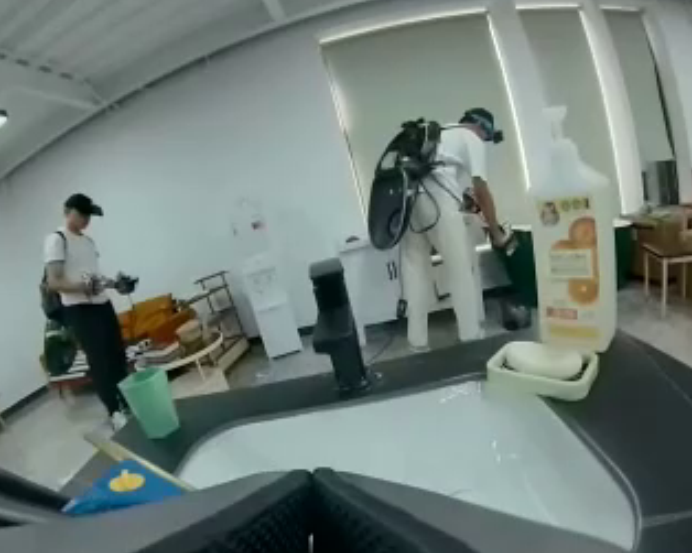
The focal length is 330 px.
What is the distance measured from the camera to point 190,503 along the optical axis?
0.226ft

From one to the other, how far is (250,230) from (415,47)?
221.8 cm

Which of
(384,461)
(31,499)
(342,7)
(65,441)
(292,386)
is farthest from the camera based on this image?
(342,7)

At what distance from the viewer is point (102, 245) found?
9.644 feet

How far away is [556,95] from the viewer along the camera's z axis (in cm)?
276.6

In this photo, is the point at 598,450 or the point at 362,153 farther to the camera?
the point at 362,153

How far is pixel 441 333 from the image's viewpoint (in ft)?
7.929

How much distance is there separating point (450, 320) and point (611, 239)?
2.345 meters

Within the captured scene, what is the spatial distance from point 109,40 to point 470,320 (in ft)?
11.343

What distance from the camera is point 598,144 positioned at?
2.850 metres

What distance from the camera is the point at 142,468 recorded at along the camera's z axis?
211 millimetres

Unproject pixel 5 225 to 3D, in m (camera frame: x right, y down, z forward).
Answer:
(-4.005, -0.710, 2.796)

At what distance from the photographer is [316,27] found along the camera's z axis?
262.9 centimetres

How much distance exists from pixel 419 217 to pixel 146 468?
1.908 metres

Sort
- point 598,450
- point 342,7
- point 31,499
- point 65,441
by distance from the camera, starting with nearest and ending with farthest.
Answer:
point 31,499 → point 598,450 → point 65,441 → point 342,7

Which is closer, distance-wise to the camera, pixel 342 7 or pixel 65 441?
pixel 65 441

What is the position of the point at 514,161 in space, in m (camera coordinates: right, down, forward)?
(1.579, -1.081, 2.925)

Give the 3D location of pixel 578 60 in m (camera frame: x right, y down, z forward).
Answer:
(2.318, -2.154, 2.694)

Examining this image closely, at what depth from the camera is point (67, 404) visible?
2556mm

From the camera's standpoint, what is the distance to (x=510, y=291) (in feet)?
9.677

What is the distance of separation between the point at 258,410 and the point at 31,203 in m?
4.287

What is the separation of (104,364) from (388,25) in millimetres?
3595

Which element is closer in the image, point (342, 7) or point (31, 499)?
point (31, 499)
